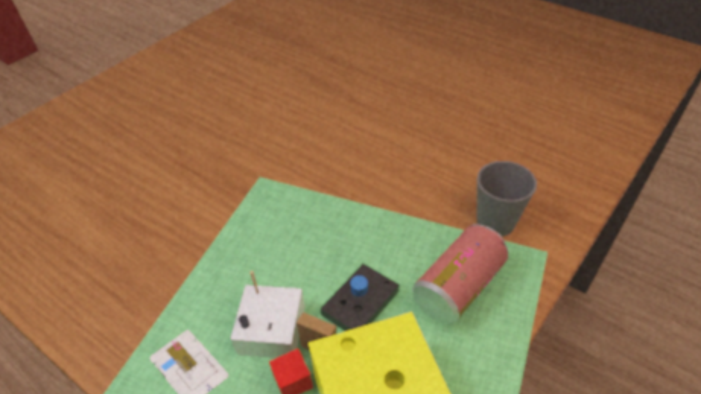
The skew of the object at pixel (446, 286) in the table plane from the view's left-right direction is 49 degrees.
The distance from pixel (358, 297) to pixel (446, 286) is 11 cm.
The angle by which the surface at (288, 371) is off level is 0 degrees.
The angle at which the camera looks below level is 45 degrees.
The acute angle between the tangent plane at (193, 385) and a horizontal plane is 0 degrees.
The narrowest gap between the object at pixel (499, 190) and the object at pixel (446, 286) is 3 cm.
